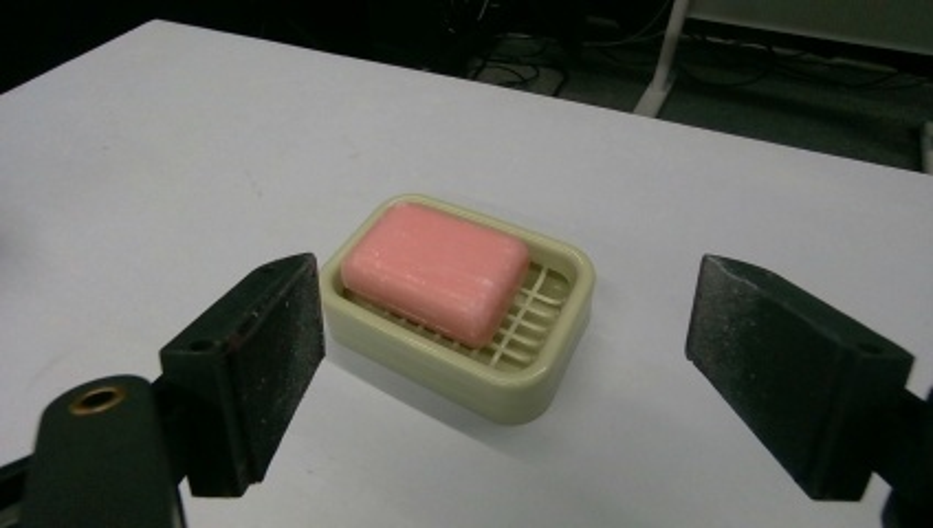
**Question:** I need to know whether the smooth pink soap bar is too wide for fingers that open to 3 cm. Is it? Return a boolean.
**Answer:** True

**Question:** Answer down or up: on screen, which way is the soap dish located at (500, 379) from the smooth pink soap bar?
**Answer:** Down.

